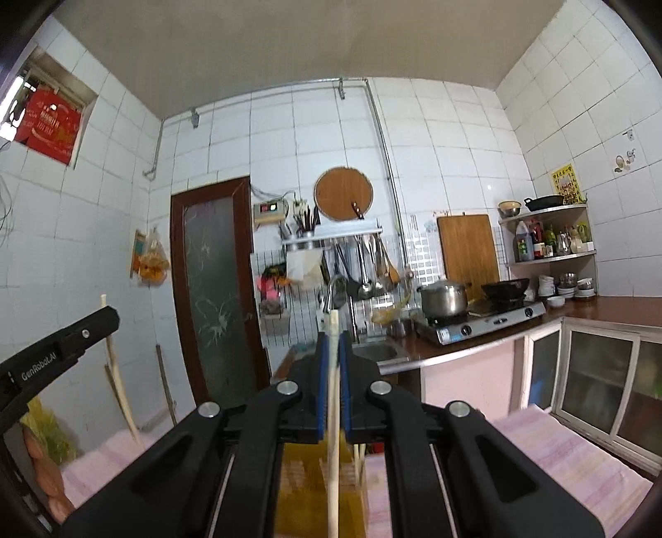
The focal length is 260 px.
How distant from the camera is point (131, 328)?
50.79 inches

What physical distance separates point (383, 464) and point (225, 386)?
5.008ft

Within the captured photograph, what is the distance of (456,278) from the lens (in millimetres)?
1521

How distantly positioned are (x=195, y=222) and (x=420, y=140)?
68.49 inches

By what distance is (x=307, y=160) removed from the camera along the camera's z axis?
1602mm

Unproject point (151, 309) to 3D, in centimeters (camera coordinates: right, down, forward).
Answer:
(-135.9, 28.3, 155.2)

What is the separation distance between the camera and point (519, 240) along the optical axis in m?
1.43

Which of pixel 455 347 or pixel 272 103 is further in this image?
pixel 272 103

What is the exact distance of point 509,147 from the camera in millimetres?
1633

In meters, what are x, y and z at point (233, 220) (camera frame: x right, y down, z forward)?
(-0.654, -0.342, 1.592)

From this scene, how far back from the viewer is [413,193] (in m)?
1.59

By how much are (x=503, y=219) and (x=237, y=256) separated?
6.273 ft

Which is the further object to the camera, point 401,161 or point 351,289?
point 401,161

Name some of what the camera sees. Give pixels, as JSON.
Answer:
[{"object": "pink-striped table", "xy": [558, 447]}]

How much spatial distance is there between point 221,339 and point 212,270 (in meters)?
0.47

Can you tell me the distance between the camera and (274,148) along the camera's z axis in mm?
1609

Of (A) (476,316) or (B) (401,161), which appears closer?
(A) (476,316)

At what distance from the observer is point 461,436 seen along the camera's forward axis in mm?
49
